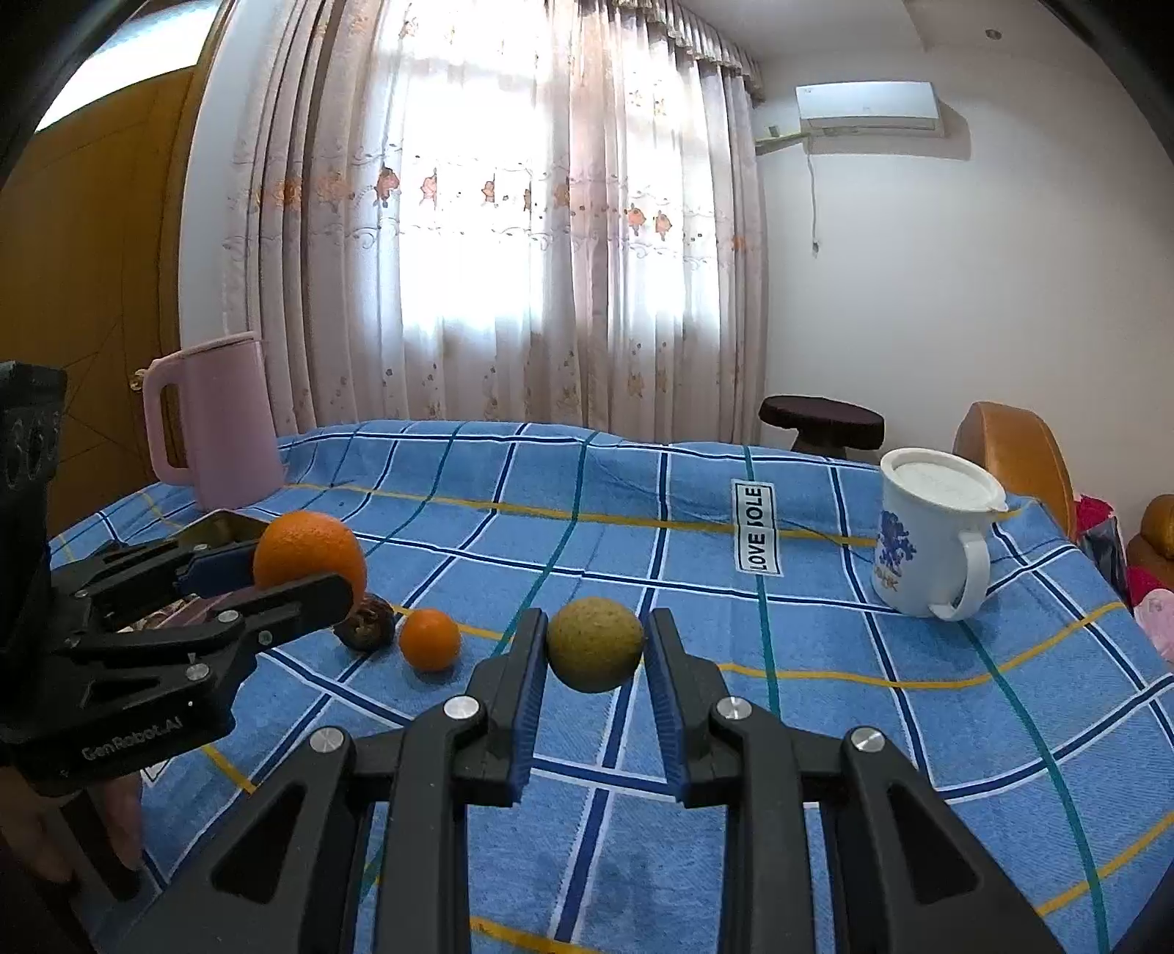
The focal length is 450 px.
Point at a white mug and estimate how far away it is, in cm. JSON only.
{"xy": [939, 501], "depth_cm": 21.4}
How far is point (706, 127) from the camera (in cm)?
155.4
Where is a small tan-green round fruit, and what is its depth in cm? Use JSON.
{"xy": [593, 637], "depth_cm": 10.2}
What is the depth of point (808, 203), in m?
1.830
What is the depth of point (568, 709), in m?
0.203
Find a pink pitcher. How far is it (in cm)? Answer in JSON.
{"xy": [234, 468], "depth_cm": 42.6}
